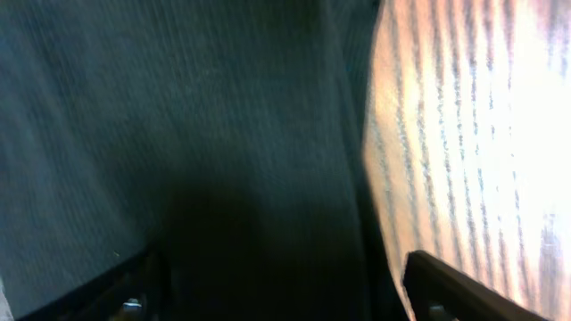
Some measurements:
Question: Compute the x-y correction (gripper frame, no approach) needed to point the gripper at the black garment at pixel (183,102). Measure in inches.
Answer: left: 1.2 in, then up: 2.0 in

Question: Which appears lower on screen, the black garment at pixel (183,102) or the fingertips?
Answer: the fingertips

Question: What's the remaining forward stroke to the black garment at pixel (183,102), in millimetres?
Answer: 19 mm

